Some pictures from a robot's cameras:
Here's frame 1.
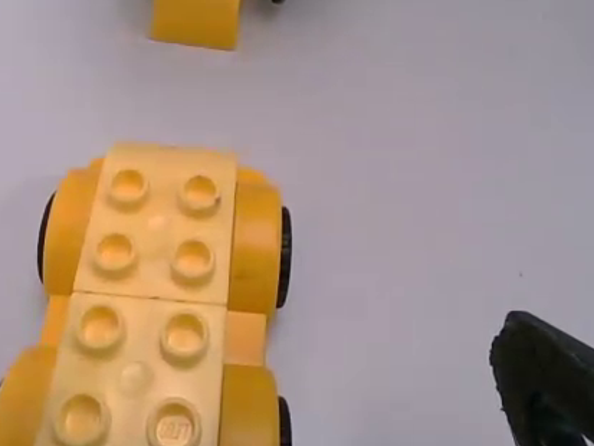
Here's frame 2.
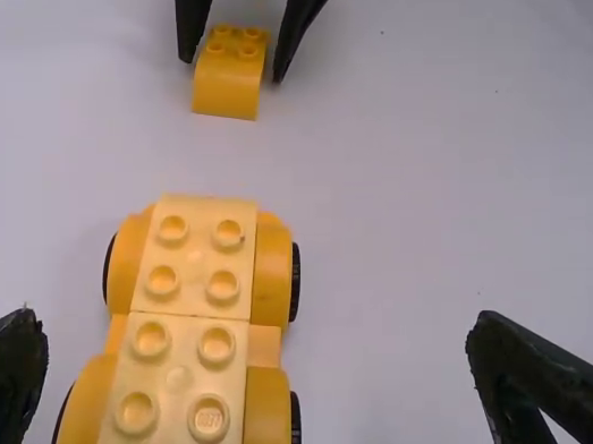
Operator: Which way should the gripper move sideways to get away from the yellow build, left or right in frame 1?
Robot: right
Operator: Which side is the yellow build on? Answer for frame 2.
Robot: left
